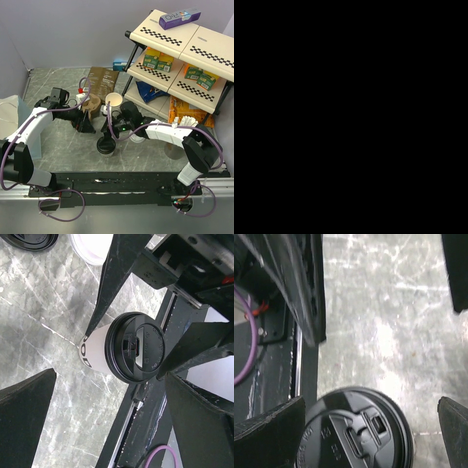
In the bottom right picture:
depth of the round black plastic lid at (355, 454)
In meters, please.

0.150

Compared with the jaws, is the round black plastic lid at (355, 454) on the left or the right?

left

